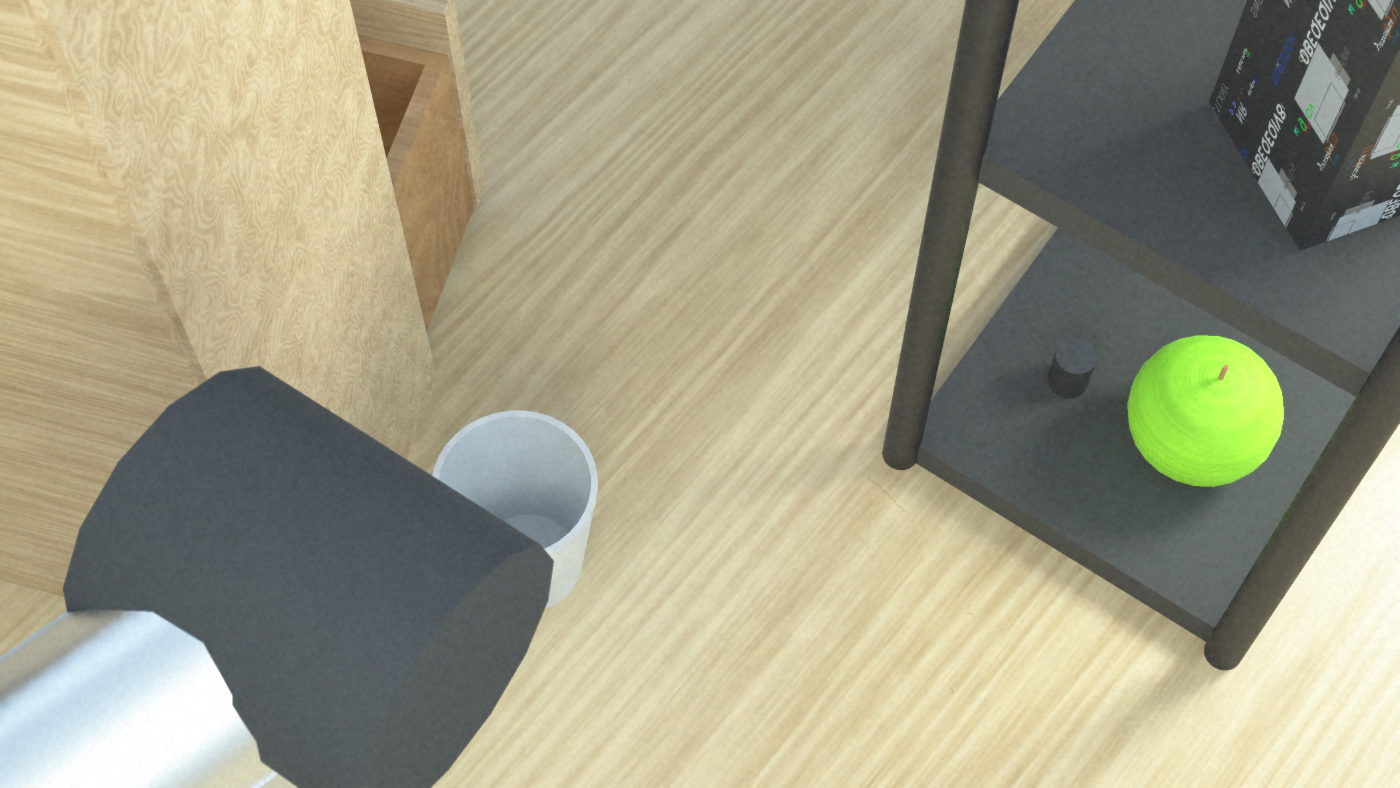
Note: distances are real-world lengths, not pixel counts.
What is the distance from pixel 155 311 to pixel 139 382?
62 mm

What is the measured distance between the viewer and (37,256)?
65.3 centimetres

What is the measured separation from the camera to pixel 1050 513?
0.97 m

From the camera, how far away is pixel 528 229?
1.06 meters

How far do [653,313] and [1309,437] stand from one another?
32.1 centimetres

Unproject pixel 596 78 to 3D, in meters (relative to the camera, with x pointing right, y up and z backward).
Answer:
(-0.055, 0.167, -1.104)

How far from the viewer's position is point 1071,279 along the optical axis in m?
1.03

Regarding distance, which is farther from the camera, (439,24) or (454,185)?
(454,185)

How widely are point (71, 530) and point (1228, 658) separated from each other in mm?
509

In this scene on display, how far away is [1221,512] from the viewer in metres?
0.97

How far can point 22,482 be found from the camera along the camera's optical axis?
843 mm

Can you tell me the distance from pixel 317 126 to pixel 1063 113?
10.82 inches

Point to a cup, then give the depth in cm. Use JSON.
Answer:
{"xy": [528, 483], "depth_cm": 96.1}

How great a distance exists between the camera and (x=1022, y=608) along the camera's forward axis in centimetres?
96.6

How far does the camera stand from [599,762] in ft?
3.06

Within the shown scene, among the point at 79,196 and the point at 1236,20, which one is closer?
the point at 79,196

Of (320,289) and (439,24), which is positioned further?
(439,24)

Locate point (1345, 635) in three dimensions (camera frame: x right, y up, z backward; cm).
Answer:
(29.7, -11.1, -96.1)
